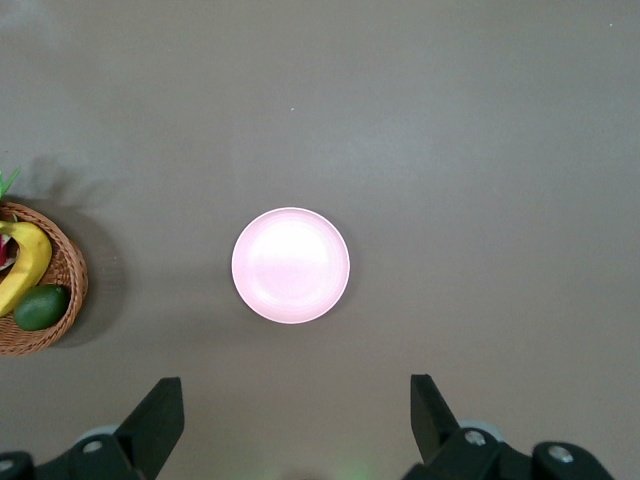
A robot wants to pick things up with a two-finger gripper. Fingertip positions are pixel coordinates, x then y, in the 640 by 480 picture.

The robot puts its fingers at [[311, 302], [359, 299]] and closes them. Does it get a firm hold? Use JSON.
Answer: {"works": false, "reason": "finger_hits_object"}

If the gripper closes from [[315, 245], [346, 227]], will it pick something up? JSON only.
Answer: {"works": true}

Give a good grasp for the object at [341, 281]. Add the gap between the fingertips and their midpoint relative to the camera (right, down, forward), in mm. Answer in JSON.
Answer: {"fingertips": [[310, 247], [359, 246]], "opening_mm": 83, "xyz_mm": [22, 10, 661]}

